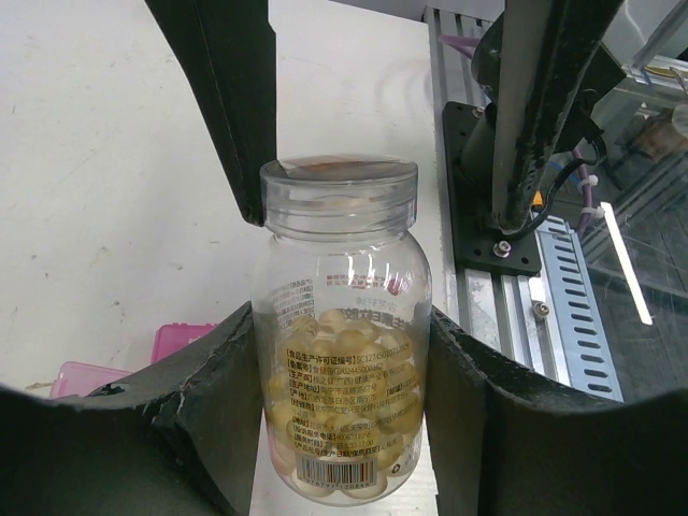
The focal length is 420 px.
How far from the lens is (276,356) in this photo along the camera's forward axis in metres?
0.11

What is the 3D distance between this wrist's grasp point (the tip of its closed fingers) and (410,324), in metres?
0.05

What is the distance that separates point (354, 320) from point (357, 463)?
0.04 m

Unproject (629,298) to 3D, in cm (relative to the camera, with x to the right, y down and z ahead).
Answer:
(23.2, 2.9, 33.9)

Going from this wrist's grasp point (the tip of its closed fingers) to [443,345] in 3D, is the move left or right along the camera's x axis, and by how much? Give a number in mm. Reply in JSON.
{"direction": "right", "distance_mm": 25}

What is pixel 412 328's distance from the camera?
108 mm

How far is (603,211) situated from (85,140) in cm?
44.5

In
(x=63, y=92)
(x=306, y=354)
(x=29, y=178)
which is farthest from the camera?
(x=63, y=92)

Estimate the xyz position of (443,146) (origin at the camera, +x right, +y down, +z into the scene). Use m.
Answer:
(0.093, -0.109, 0.397)

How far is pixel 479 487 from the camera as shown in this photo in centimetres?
7.6

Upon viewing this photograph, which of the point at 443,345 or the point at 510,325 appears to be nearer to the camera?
the point at 443,345

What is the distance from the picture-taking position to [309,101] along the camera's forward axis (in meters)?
0.40

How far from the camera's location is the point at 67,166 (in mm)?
305

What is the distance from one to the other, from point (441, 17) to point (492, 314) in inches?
16.87

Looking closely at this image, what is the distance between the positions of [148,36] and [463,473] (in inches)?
18.29

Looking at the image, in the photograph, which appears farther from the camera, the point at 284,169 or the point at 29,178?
the point at 29,178

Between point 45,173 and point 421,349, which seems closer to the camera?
point 421,349

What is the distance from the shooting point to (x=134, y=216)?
292 mm

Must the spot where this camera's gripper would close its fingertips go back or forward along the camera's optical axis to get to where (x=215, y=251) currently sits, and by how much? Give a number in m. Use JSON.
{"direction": "forward", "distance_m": 0.140}

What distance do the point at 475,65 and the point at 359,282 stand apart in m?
0.26

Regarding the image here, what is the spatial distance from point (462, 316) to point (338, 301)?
221 mm

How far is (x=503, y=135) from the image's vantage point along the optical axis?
10.3 centimetres

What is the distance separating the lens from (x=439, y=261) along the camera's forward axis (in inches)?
12.67

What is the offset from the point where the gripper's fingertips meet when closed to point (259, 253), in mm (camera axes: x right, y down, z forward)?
(-59, -24, 146)

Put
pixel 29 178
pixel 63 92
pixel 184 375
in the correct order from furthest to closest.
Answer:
pixel 63 92, pixel 29 178, pixel 184 375

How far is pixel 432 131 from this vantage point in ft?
1.33

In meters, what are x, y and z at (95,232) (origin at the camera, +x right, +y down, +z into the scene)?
(-0.167, -0.020, 0.279)
